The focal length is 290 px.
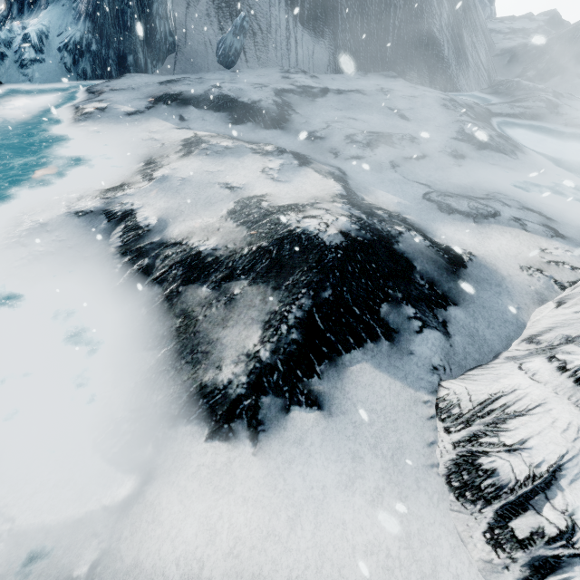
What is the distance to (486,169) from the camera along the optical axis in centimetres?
848

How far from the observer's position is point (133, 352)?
11.5ft

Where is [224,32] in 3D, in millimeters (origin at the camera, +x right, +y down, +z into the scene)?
(-3188, -12509, 14070)

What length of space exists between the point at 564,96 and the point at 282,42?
15470mm

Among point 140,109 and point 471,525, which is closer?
point 471,525

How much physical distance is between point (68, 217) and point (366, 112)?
35.6ft

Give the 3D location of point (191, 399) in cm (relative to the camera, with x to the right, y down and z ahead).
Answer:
(-103, 115, 305)

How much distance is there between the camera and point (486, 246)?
535 centimetres

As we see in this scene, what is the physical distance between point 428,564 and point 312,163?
22.8 feet

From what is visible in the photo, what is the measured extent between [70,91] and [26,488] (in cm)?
1453

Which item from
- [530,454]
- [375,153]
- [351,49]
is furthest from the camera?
[351,49]

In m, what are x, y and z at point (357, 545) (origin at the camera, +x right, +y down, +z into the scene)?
(0.54, 2.05, 2.33)

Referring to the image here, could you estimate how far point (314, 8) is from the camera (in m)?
14.9

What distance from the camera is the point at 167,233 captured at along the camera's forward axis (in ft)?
15.5

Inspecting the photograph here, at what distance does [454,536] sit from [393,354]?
165 centimetres

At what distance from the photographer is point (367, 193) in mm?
6383

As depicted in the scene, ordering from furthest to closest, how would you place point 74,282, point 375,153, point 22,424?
point 375,153, point 74,282, point 22,424

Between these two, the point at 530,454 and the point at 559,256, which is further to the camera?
the point at 559,256

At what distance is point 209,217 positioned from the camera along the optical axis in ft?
16.3

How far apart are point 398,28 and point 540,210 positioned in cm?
1534

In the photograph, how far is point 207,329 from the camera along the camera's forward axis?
3.53m

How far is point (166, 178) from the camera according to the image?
5969mm

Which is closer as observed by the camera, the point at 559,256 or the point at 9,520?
the point at 9,520
